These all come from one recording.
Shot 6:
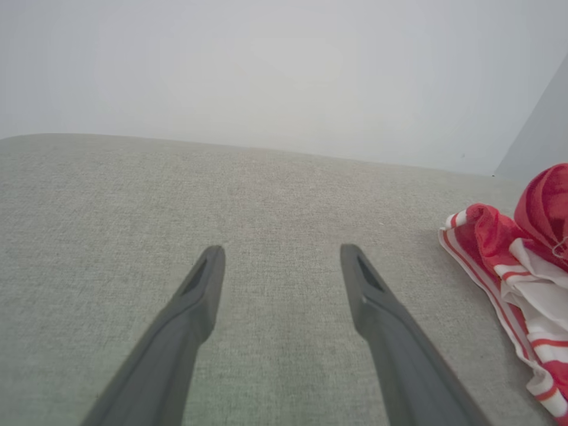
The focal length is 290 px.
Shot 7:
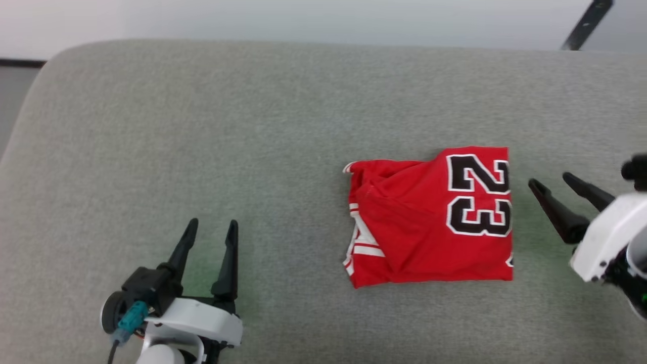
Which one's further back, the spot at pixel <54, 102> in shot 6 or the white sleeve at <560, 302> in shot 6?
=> spot at pixel <54, 102> in shot 6
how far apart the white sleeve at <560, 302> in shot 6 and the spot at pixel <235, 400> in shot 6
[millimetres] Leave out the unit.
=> 195
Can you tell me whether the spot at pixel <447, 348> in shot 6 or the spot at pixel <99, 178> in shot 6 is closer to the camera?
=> spot at pixel <447, 348> in shot 6
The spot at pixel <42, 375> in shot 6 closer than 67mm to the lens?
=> no
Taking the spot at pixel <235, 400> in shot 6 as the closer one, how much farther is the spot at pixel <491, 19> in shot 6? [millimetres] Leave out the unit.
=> 350
